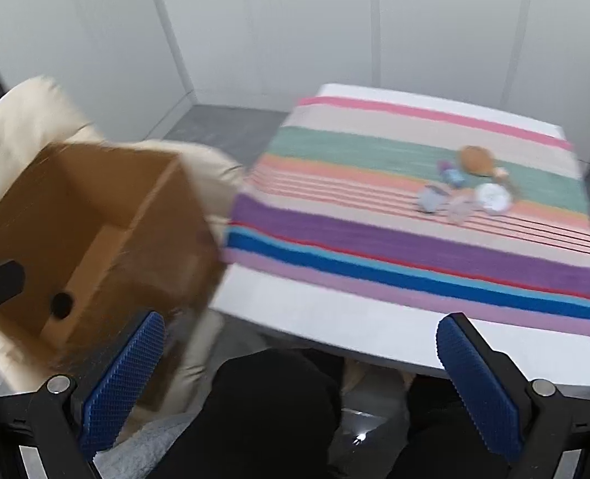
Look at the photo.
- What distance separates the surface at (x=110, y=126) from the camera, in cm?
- ~113 centimetres
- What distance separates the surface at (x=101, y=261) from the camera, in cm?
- ~55 centimetres
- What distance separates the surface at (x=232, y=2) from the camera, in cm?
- ~101 centimetres
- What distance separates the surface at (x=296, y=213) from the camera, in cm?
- ~51 centimetres
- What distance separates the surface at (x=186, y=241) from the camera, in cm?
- ~40 centimetres
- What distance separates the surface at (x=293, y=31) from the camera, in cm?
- ~105 centimetres
